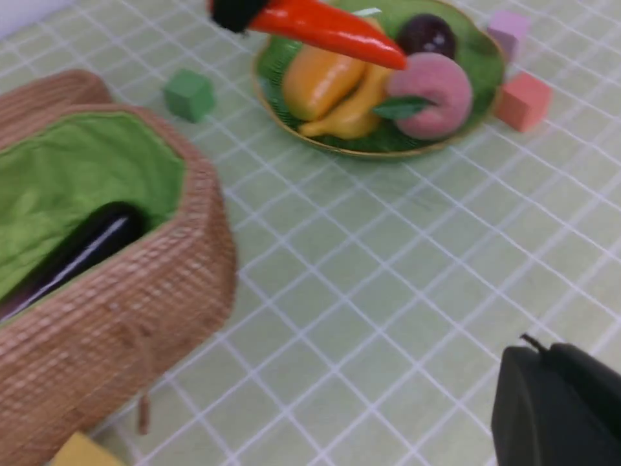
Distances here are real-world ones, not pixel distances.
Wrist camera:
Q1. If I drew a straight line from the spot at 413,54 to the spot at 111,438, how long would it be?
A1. Approximately 0.427 m.

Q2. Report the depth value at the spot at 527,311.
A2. Approximately 0.464 m.

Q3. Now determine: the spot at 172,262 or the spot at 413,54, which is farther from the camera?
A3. The spot at 413,54.

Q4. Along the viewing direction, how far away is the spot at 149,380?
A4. Approximately 0.428 m.

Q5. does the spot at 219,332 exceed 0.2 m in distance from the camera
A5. Yes.

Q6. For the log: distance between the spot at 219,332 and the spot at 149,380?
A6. Approximately 0.063 m.

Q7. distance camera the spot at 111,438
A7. Approximately 0.410 m.

